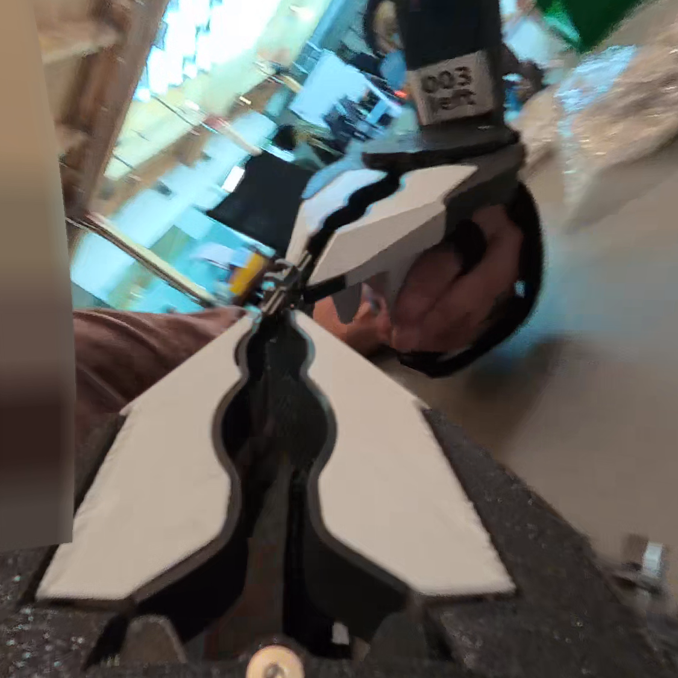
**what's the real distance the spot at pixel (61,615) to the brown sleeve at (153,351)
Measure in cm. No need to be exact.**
43 centimeters

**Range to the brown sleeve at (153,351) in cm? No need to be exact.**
46 centimeters

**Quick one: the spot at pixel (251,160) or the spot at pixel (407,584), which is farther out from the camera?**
the spot at pixel (251,160)

